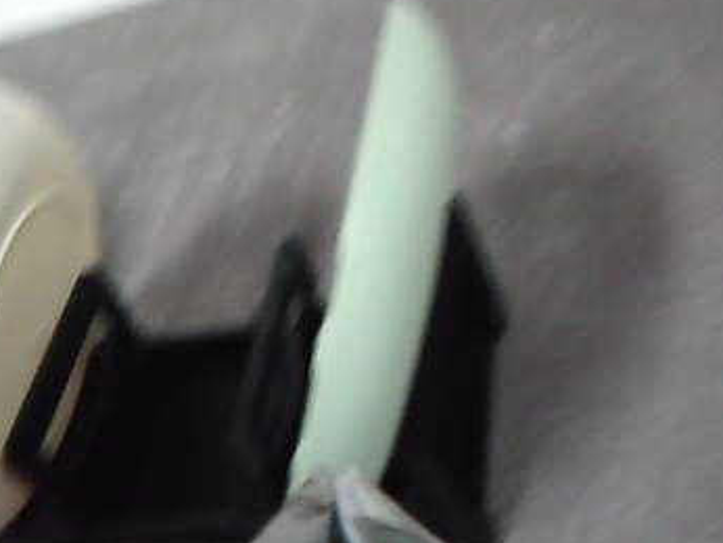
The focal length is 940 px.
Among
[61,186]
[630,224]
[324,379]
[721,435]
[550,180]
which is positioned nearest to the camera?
[324,379]

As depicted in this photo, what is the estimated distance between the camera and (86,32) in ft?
2.550

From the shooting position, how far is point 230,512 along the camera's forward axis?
375 mm

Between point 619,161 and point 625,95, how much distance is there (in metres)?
0.048

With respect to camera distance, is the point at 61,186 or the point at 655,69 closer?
the point at 61,186

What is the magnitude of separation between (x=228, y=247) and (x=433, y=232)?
0.282 metres

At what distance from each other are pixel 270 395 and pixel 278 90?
0.298 m

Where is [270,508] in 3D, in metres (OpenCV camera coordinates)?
(-0.035, 0.093, 0.363)

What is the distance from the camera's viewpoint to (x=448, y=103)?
271 mm

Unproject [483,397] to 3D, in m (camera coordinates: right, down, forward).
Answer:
(0.049, 0.051, 0.377)

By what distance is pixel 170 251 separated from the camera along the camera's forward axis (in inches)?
21.21

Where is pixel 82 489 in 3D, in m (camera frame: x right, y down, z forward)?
(-0.121, 0.095, 0.402)

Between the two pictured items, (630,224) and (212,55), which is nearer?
(630,224)

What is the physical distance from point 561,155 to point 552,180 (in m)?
0.018

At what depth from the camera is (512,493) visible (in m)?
0.359

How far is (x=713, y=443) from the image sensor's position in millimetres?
343

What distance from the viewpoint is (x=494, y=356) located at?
15.88 inches

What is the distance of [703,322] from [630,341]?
0.029 m

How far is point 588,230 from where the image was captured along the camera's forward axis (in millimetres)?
435

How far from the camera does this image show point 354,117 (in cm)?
56.1

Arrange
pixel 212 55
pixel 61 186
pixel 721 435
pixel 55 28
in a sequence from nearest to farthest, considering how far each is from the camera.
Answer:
pixel 721 435
pixel 61 186
pixel 212 55
pixel 55 28

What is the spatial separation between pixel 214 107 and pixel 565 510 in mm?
384
